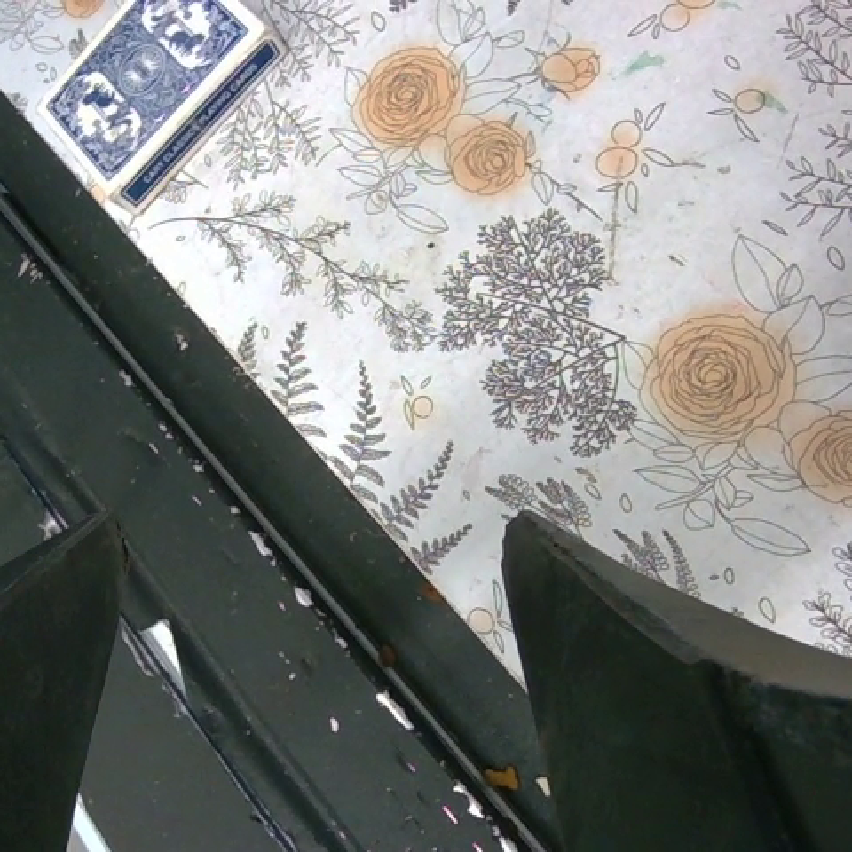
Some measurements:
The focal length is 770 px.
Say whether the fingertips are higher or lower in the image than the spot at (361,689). higher
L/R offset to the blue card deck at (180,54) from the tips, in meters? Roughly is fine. left: 0.05 meters
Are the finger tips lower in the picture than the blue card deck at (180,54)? yes
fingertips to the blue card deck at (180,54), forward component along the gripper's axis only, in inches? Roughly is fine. 9 inches
